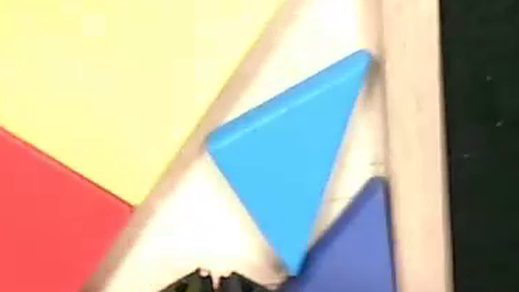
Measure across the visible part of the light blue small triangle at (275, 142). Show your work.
Physical size ≈ 2.4 cm
Opposite edges: (223, 124), (337, 164)
Apparent size = √((337 − 223)² + (164 − 124)²) = 121 px
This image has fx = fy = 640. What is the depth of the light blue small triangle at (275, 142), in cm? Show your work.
Depth = focal length × physical size ÷ apparent size = 640 × 2.4 ÷ 121 = 12.7 cm
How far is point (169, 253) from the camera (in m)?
0.142
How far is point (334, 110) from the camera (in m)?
0.121
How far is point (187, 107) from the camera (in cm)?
12.2
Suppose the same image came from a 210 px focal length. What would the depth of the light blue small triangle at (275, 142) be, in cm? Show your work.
Depth = focal length × physical size ÷ apparent size = 210 × 2.4 ÷ 121 = 4.2 cm
